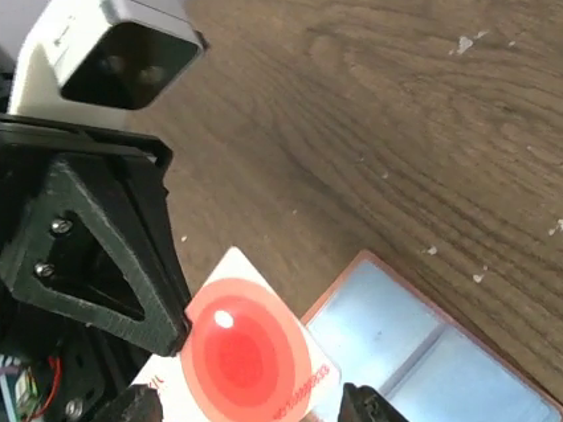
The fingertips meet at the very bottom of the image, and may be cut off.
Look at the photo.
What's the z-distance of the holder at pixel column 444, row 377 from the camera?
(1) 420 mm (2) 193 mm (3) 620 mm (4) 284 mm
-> (4) 284 mm
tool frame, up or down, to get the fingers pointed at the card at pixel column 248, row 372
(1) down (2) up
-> (1) down
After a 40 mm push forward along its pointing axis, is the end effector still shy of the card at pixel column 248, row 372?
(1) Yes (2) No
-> (1) Yes
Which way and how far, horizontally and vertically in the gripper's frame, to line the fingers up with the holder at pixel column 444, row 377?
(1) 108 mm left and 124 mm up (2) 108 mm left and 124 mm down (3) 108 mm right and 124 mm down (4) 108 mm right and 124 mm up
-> (3) 108 mm right and 124 mm down
